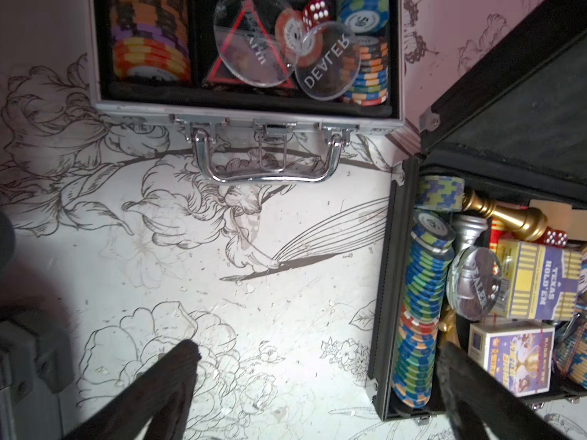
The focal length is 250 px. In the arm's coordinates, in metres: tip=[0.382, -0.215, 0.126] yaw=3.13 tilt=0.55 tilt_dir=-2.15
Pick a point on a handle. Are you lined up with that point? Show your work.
Handle: pixel (336, 138)
Spot straight below the gripper: (276, 280)
Gap right in the image: about 0.042 m
Gap up in the image: about 0.102 m
Image right, in the arm's axes = (cos(yaw), sin(yaw)) = (cos(3.13), sin(3.13)) = (-1.000, 0.012)
Image up, in the arm's axes = (-sin(yaw), cos(yaw)) = (-0.012, -1.000)
Move = gap right * image right + gap up * image up = 0.042 * (-1.000, 0.012) + 0.102 * (-0.012, -1.000) = (-0.043, -0.101) m
Goal = tip + move = (0.382, -0.215) + (-0.043, -0.101) = (0.339, -0.316) m
Length of the move = sqrt((-0.043)^2 + (-0.101)^2) = 0.110 m
Lined up (within 0.02 m)? 0.110 >= 0.02, so no
